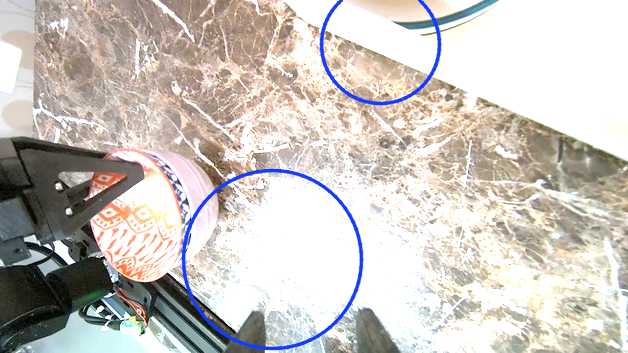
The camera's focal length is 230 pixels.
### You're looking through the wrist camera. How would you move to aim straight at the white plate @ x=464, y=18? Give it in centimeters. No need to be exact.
9 right and 11 up

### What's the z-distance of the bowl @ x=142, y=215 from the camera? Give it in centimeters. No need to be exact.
27

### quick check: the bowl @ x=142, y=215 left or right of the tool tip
left

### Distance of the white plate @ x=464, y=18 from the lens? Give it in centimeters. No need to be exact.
14

